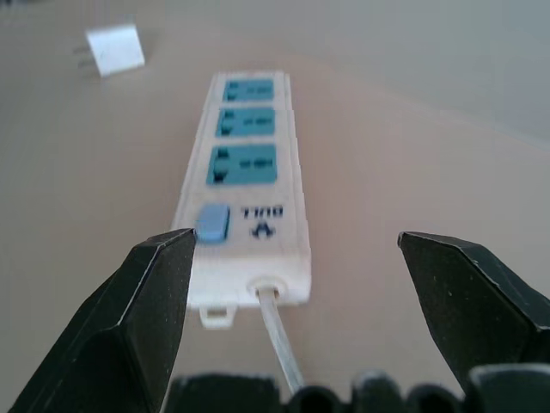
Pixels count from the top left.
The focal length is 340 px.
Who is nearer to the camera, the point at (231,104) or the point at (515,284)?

the point at (515,284)

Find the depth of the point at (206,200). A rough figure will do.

about 6 in

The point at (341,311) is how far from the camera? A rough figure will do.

about 6 in

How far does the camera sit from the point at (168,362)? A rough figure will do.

about 3 in

